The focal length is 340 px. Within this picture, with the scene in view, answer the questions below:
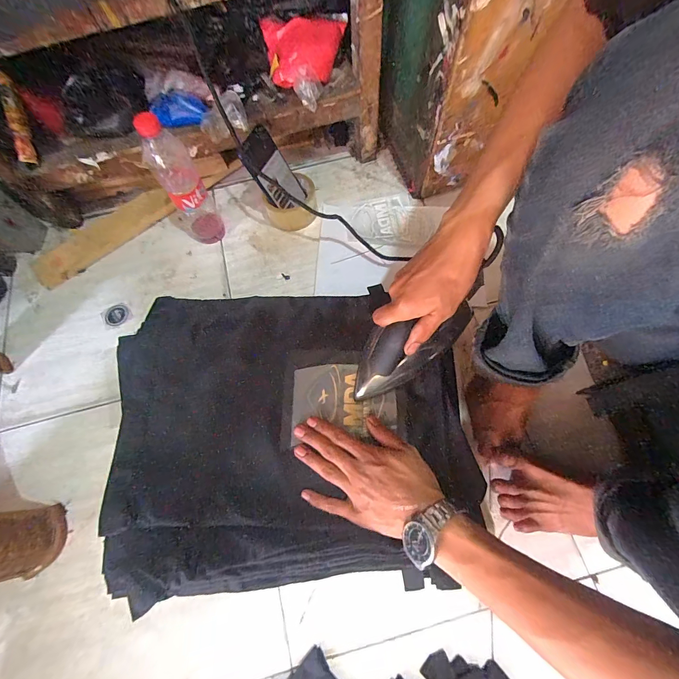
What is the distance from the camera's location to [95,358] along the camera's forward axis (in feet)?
1.883

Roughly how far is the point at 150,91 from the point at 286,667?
2.735 feet

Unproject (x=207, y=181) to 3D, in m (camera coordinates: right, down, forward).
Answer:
(-0.260, -0.311, 0.673)

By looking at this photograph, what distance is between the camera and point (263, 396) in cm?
44.4

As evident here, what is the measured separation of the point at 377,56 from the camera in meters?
0.521

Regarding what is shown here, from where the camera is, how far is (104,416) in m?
0.533

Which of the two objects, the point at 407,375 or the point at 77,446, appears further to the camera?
the point at 77,446

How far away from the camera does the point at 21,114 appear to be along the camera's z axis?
1.610ft

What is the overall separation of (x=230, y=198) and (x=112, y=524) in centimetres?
56.1

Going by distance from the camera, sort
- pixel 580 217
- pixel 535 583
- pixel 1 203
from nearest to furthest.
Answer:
pixel 580 217 < pixel 535 583 < pixel 1 203

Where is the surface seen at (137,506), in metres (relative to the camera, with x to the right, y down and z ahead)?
(-0.223, 0.184, 0.379)

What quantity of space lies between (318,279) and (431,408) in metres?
0.304

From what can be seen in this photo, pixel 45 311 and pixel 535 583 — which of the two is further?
pixel 45 311

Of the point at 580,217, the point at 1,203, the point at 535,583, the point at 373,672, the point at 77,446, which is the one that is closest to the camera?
the point at 580,217

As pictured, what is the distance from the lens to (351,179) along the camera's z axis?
688mm

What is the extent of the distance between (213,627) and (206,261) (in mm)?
558

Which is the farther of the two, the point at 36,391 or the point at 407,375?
the point at 36,391

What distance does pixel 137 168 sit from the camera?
581mm

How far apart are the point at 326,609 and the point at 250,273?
52.5cm

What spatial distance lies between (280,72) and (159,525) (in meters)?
0.647

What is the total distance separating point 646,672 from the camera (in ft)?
0.699

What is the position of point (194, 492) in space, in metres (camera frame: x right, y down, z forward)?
(-0.165, 0.174, 0.390)

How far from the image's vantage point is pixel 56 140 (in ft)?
1.724
